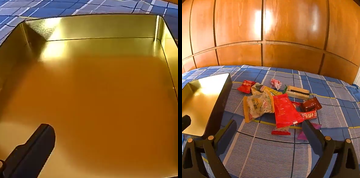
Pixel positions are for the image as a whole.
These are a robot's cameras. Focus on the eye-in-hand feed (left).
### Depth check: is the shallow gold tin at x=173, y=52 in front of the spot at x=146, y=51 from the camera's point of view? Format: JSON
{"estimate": true}

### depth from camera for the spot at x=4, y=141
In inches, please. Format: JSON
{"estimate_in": 8.8}

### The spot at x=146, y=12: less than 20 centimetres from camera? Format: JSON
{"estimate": false}

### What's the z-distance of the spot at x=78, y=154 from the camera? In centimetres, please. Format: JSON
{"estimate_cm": 20.4}

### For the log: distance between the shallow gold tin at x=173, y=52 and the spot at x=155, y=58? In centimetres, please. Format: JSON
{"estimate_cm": 5.1}

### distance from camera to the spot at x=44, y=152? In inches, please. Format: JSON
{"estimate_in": 3.9}

